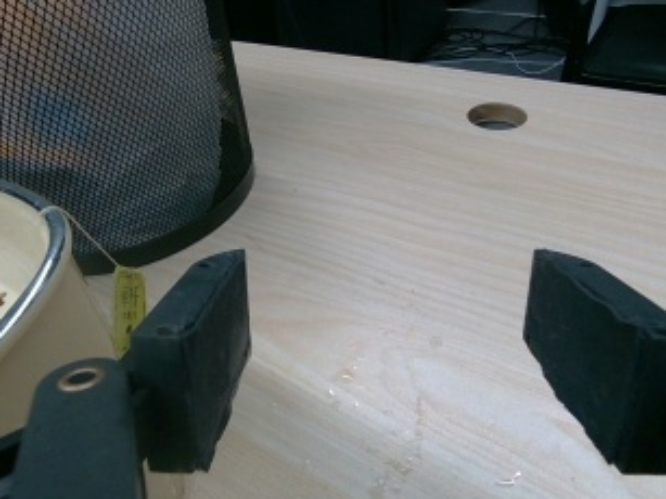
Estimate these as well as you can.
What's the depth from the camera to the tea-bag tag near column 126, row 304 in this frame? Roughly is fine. 161 mm
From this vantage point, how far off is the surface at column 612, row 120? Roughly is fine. 376 mm
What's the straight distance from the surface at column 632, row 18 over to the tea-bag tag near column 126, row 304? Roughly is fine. 1293 mm
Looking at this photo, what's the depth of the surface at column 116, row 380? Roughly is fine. 66 mm
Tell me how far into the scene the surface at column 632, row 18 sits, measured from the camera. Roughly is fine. 1054 mm
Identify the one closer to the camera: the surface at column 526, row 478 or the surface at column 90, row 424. the surface at column 90, row 424
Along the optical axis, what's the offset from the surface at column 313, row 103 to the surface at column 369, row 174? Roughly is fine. -102 mm
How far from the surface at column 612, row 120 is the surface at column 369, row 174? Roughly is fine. 207 mm
